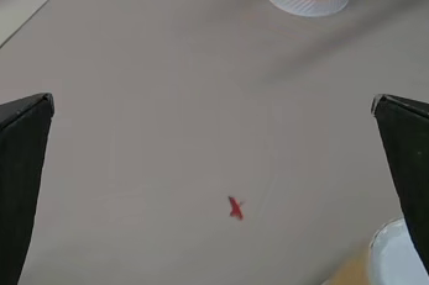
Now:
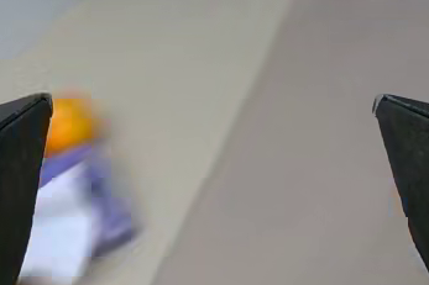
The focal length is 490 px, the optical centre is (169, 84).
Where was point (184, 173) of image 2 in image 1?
out of view
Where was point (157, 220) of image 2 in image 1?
out of view
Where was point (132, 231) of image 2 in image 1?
out of view
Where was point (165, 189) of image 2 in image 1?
out of view
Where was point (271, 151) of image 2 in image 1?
out of view
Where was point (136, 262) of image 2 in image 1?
out of view
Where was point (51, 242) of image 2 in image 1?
out of view
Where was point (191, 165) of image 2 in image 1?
out of view
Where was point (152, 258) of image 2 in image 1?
out of view
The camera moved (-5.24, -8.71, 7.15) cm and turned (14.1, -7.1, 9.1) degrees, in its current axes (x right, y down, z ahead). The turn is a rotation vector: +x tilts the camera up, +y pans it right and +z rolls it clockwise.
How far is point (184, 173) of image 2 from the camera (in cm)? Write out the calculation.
In image 1: out of view, so can't triangulate
Depth ≈ 44.2 cm
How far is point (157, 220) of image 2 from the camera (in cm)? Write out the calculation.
In image 1: out of view, so can't triangulate
Depth ≈ 40.3 cm
